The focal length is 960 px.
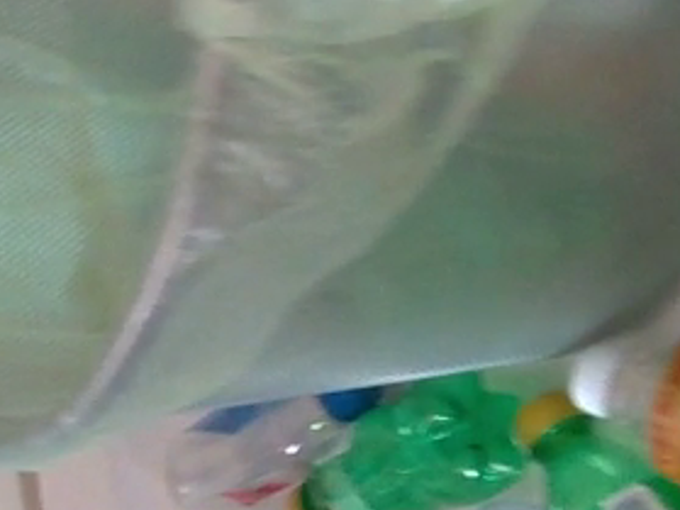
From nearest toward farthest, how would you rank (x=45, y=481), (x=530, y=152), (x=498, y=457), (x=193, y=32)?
(x=193, y=32)
(x=530, y=152)
(x=498, y=457)
(x=45, y=481)

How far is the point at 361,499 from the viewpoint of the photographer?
46.6 cm

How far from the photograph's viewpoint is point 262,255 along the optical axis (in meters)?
0.212

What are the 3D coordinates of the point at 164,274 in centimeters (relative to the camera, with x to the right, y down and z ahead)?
(-3.8, 0.4, 20.5)

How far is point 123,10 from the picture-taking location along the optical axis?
431 mm

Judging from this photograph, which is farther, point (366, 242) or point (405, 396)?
point (405, 396)

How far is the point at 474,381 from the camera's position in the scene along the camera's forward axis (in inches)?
17.43

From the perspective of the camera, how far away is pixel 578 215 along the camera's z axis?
324 mm

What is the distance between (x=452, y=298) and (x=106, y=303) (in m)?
0.172

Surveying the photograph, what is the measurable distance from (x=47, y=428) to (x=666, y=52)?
0.804 feet

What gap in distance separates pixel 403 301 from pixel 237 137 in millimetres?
110

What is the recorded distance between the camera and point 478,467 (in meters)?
0.431

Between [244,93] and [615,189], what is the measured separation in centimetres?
17.8

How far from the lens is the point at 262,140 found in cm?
19.4

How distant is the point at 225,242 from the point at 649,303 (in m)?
0.251

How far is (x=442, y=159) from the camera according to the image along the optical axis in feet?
0.837

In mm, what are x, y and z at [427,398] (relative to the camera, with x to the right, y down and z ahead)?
(38, 65, 439)

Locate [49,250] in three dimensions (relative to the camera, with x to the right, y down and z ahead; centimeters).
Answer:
(-12.7, -0.2, 40.6)

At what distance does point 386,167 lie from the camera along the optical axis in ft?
0.739

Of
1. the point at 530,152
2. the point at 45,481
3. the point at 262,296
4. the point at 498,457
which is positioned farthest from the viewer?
the point at 45,481

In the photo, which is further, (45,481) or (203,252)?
(45,481)

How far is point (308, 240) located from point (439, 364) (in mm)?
153

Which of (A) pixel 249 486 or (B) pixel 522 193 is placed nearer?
(B) pixel 522 193
